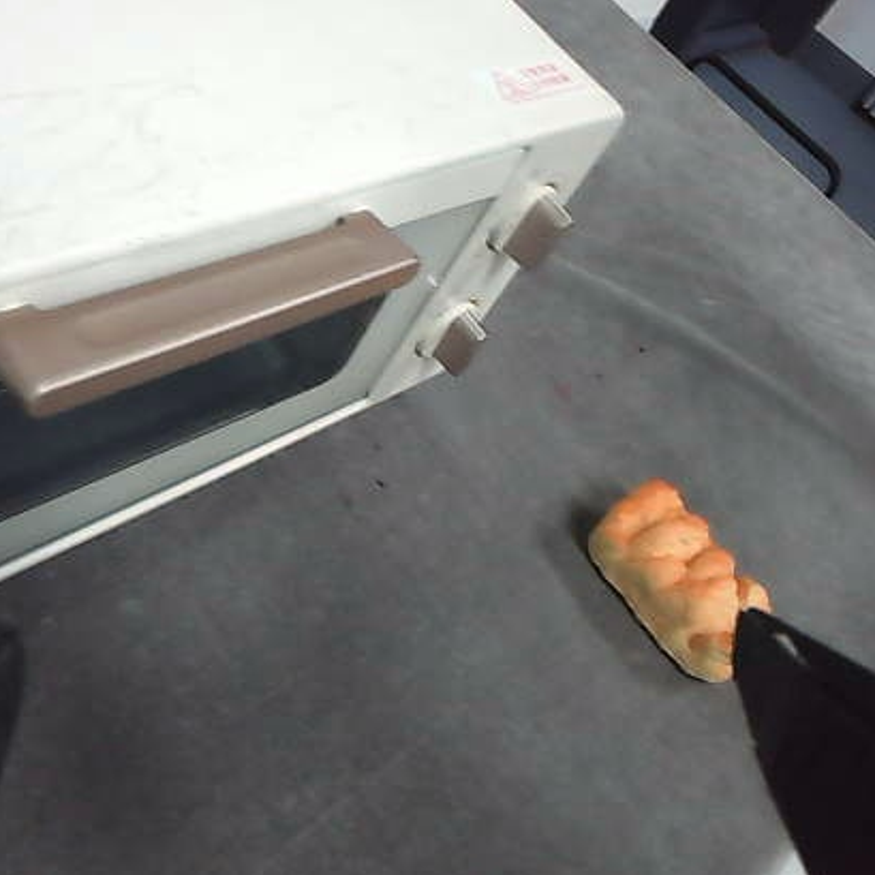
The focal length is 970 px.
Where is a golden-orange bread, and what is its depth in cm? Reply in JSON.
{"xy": [653, 548], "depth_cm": 49.7}
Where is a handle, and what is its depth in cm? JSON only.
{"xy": [63, 356], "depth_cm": 23.3}
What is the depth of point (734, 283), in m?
0.76
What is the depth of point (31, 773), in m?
0.36
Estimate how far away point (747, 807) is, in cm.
47.0
